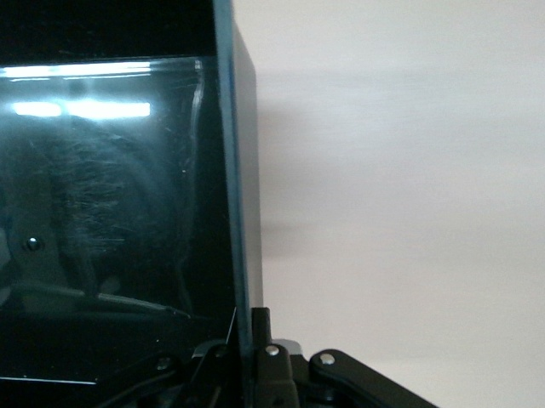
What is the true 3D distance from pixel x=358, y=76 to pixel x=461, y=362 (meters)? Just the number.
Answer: 0.284
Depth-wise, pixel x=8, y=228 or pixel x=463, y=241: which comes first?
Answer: pixel x=8, y=228
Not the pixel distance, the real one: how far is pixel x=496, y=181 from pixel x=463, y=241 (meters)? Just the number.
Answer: 0.057
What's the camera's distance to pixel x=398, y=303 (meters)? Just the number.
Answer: 0.298
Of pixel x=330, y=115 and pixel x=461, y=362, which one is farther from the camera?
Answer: pixel x=461, y=362
